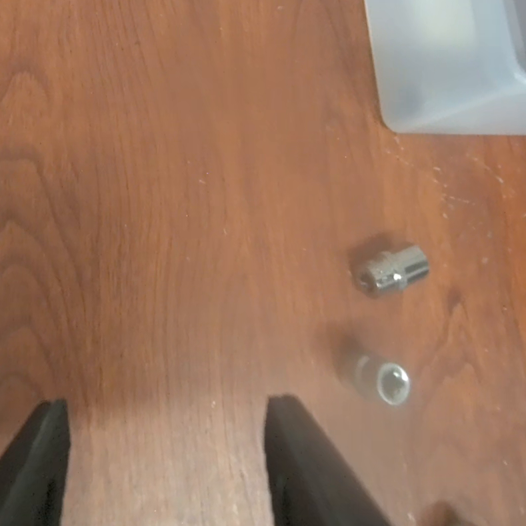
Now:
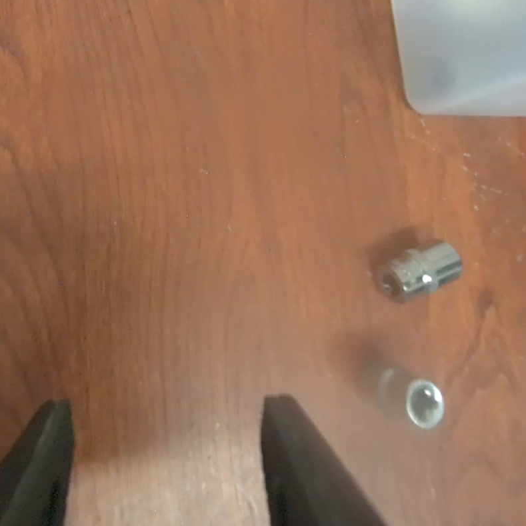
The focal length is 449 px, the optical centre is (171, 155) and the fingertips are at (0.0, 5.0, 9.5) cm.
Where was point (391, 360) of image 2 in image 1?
[367, 348]
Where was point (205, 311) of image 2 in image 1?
[203, 304]
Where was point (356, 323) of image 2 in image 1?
[336, 316]
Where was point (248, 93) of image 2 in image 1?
[241, 114]
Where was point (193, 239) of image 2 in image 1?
[193, 241]
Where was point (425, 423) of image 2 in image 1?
[394, 401]
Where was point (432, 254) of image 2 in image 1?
[402, 255]
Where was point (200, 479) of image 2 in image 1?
[198, 449]
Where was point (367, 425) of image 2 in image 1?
[345, 406]
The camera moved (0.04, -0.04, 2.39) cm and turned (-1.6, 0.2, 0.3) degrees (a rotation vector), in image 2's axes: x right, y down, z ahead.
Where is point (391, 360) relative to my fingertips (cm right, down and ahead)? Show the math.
Match in image 1: (367, 348)
Lens distortion: small
Corrected for the turn = (367, 348) rotated by (1.6, -0.2, -0.3) degrees = (364, 332)
Disparity in y = 332 - 360 = -28 px
Pixels from centre = 332 - 155 = 177 px
Depth = (focal length × move down - pixels from centre × move ahead) / disparity = (449 × (-0.04) - 177 × 2.39) / (-28) = (-17.96 - 423.03) / (-28) = -440.99 / (-28) = 15.7 cm
Right of the camera ≈ 7.7 cm
Down from the camera ≈ 6.8 cm
From the fingertips = (right, down, depth) - fingertips = (7.7, 6.8, 15.7) - (0.0, 5.0, 9.5) = (7.7, 1.8, 6.2) cm
Between the fingers? no
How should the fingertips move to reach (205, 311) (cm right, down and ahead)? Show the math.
Match in image 1: (203, 304)
Lens distortion: small
Corrected for the turn = (203, 304) rotated by (1.6, -0.2, -0.3) degrees = (202, 290)
Disparity in y = 290 - 311 = -21 px
Pixels from centre = 290 - 155 = 135 px
Depth = (focal length × move down - pixels from centre × move ahead) / disparity = (449 × (-0.04) - 135 × 2.39) / (-21) = (-17.96 - 322.65) / (-21) = -340.61 / (-21) = 16.2 cm
Right of the camera ≈ 1.2 cm
Down from the camera ≈ 5.3 cm
From the fingertips = (right, down, depth) - fingertips = (1.2, 5.3, 16.2) - (0.0, 5.0, 9.5) = (1.2, 0.3, 6.7) cm
Between the fingers? no
